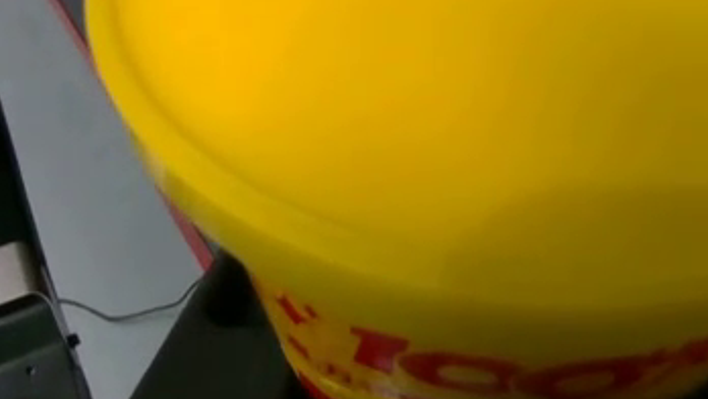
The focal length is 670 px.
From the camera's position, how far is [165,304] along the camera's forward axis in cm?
138.9

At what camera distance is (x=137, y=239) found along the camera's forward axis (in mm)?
1486

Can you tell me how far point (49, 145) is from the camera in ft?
5.472

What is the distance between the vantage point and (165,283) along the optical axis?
1417 mm

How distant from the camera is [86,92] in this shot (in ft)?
5.712

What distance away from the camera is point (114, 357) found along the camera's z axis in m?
1.357
